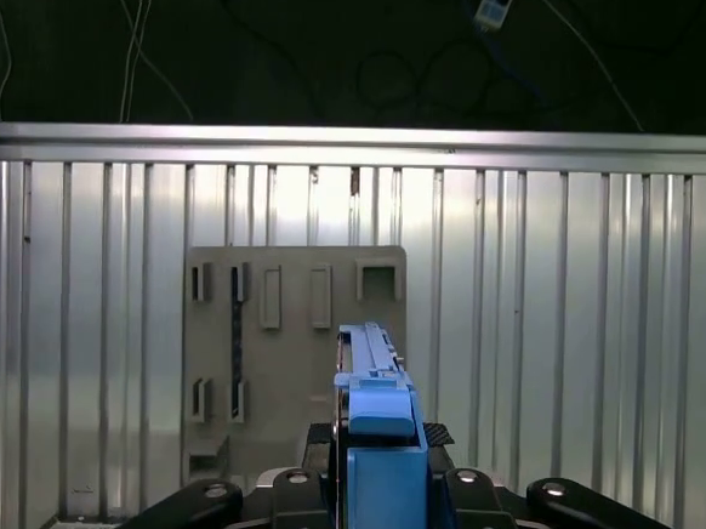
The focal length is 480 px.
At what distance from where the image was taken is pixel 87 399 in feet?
1.52

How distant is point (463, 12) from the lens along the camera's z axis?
128.0 centimetres

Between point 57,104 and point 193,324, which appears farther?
point 57,104

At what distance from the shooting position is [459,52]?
1.28m

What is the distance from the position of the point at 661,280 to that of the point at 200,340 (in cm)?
44.5

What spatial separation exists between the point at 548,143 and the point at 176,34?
1.18m

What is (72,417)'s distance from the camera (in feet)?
1.52

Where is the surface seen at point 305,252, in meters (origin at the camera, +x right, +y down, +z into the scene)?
(-0.045, -0.011, 0.451)

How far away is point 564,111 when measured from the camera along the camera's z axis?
4.249 feet

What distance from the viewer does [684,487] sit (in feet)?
1.53

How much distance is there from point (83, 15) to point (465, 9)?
3.427 ft

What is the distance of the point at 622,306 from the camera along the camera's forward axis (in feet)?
1.53

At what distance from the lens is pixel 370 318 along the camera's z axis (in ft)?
1.48

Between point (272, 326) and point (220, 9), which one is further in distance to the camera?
point (220, 9)

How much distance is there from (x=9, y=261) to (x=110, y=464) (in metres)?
0.22

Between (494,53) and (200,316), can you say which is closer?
(200,316)

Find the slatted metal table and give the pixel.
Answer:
(564,328)

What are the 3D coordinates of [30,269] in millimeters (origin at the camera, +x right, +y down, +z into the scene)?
(-315, 5, 460)
